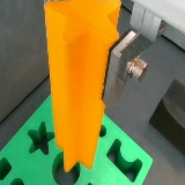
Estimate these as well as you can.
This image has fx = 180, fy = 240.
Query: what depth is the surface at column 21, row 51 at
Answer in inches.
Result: 16.7 inches, roughly.
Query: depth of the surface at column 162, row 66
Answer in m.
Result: Maybe 0.545 metres.
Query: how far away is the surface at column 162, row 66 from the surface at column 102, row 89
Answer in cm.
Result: Straight line: 45.2 centimetres.
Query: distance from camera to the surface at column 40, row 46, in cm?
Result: 45.9 centimetres or so.
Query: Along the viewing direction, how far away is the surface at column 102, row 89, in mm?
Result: I'd say 140 millimetres.
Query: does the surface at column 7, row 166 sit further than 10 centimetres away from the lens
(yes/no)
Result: Yes
